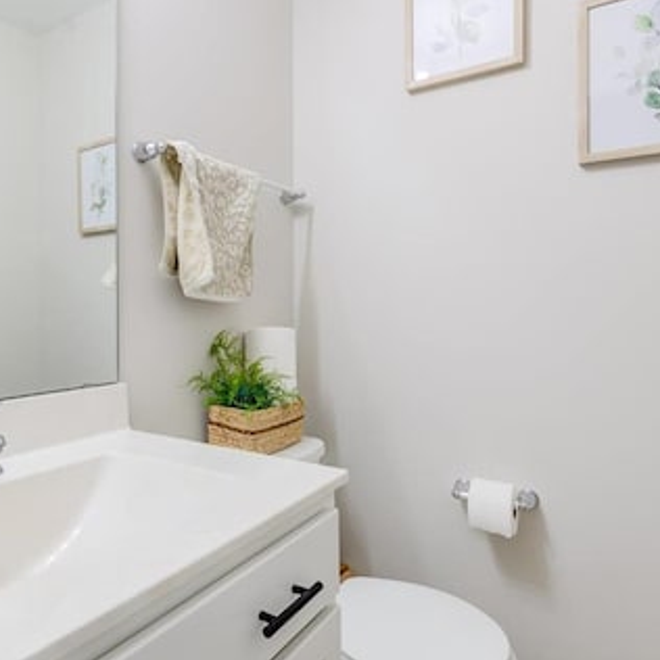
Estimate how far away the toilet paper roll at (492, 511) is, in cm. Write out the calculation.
Endpoints: (492, 480), (492, 534)
True size ≈ 12.5 cm
Apparent size = 534 - 480 = 54 px
Focal length ≈ 550 px
Distance = focal length × true size / apparent size = 550 × 12.5 / 54 = 127.3 cm
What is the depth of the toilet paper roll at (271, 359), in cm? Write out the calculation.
Endpoints: (285, 326), (285, 388)
True size ≈ 15.8 cm
Apparent size = 388 - 326 = 62 px
Distance = focal length × true size / apparent size = 550 × 15.8 / 62 = 140.2 cm
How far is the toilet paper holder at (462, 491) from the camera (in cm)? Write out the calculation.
Endpoints: (451, 489), (539, 502)
True size ≈ 20.7 cm
Apparent size = √((539 - 451)² + (502 - 489)²) = 89 px
Distance = focal length × true size / apparent size = 550 × 20.7 / 89 = 127.9 cm
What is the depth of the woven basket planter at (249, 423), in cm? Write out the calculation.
Endpoints: (205, 432), (304, 424)
True size ≈ 22.9 cm
Apparent size = √((304 - 205)² + (432 - 424)²) = 99 px
Distance = focal length × true size / apparent size = 550 × 22.9 / 99 = 127.2 cm
